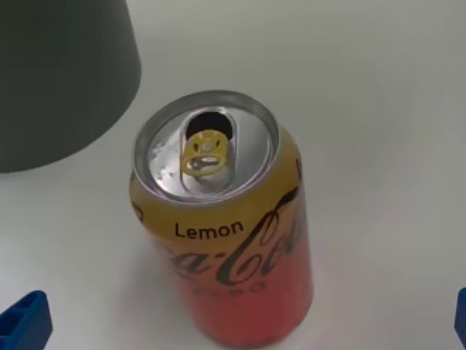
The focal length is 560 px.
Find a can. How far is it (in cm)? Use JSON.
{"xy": [224, 199], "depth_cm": 18.8}
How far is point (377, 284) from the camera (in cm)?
29.1
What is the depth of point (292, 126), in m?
0.370
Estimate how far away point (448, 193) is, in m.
0.322
